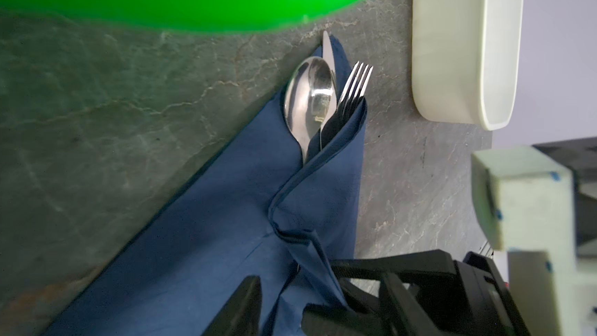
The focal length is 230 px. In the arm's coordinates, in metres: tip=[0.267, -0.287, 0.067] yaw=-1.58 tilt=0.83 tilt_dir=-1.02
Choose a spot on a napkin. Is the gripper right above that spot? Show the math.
Napkin: pixel (262, 216)
Where the gripper would land: (252, 249)
Error right in the picture: about 0.006 m
Error up in the picture: about 0.017 m
Picture right, in the arm's axes = (cos(yaw), sin(yaw)) = (cos(-1.58), sin(-1.58)) = (-0.009, -1.000)
Picture up, in the arm's axes = (-sin(yaw), cos(yaw)) = (1.000, -0.009)
Move = error right * picture right + error up * picture up = 0.006 * (-0.009, -1.000) + 0.017 * (1.000, -0.009) = (0.017, -0.006) m
Goal = tip + move = (0.267, -0.287) + (0.017, -0.006) = (0.284, -0.293) m
Distance to move = sqrt(0.017^2 + (-0.006)^2) = 0.018 m
Lined up (within 0.02 m)? 0.018 < 0.02, so yes
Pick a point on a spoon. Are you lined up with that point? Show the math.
Spoon: pixel (310, 89)
Where the gripper would land: (252, 249)
Error right in the picture: about 0.032 m
Error up in the picture: about 0.085 m
Picture right, in the arm's axes = (cos(yaw), sin(yaw)) = (cos(-1.58), sin(-1.58)) = (-0.009, -1.000)
Picture up, in the arm's axes = (-sin(yaw), cos(yaw)) = (1.000, -0.009)
Move = error right * picture right + error up * picture up = 0.032 * (-0.009, -1.000) + 0.085 * (1.000, -0.009) = (0.085, -0.033) m
Goal = tip + move = (0.267, -0.287) + (0.085, -0.033) = (0.352, -0.320) m
Distance to move = sqrt(0.085^2 + (-0.033)^2) = 0.091 m
Lined up (within 0.02 m)? 0.091 >= 0.02, so no
